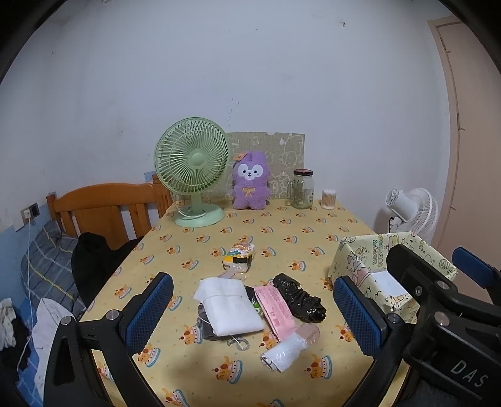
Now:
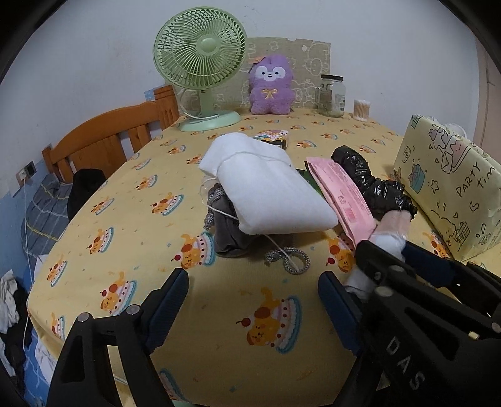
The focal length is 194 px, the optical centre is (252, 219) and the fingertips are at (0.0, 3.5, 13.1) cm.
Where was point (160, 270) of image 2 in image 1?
[173, 344]
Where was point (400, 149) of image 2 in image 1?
[332, 263]
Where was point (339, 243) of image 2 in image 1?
[269, 334]
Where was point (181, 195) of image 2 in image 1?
[180, 297]
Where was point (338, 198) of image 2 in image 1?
[270, 313]
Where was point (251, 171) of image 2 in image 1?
[218, 308]
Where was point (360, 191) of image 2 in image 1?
[287, 305]
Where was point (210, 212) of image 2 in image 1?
[199, 317]
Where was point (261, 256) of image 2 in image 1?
[225, 341]
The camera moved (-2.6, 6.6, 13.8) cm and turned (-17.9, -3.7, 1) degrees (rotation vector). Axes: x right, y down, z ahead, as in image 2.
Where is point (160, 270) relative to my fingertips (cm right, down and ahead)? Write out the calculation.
Match in image 1: (173, 344)
Lens distortion: too large to triangulate
Estimated depth ~ 13.2 cm
Right of the camera ~ -7.1 cm
Down from the camera ~ 3.9 cm
From the fingertips = (right, down, depth) - fingertips = (-7.1, 3.9, 13.2) - (0.0, 3.5, 13.1) = (-7.1, 0.4, 0.1) cm
Between the fingers? no
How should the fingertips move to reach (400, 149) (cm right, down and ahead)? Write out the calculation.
Match in image 1: (332, 263)
Lens distortion: too large to triangulate
Estimated depth ~ 18.4 cm
Right of the camera ~ 19.1 cm
Down from the camera ~ -9.0 cm
From the fingertips = (right, down, depth) - fingertips = (19.1, -9.0, 18.4) - (0.0, 3.5, 13.1) = (19.1, -12.5, 5.3) cm
Between the fingers? no
